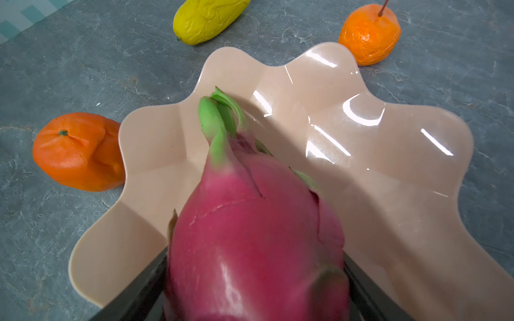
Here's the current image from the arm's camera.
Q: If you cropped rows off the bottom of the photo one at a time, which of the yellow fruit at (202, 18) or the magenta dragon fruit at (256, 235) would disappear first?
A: the magenta dragon fruit
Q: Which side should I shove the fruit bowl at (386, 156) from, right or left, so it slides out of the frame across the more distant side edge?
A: right
